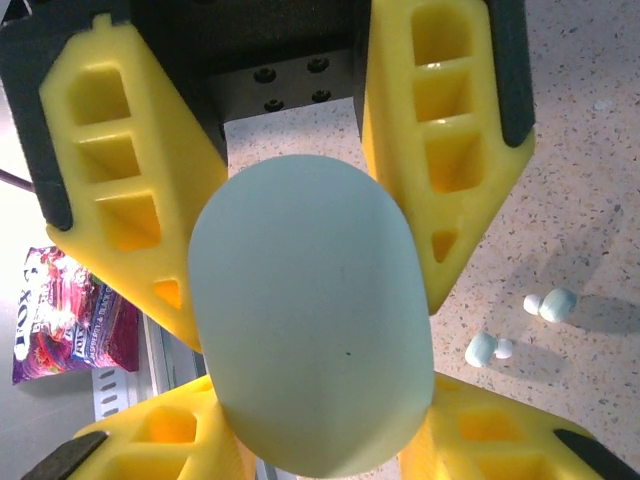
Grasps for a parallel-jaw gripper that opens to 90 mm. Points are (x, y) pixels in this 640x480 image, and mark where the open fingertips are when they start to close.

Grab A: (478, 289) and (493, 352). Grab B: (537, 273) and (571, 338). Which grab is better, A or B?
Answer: B

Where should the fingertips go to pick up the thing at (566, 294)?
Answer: [[539, 276], [561, 341]]

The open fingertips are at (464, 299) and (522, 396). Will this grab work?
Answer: Yes

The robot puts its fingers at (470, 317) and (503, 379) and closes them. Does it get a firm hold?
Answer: Yes

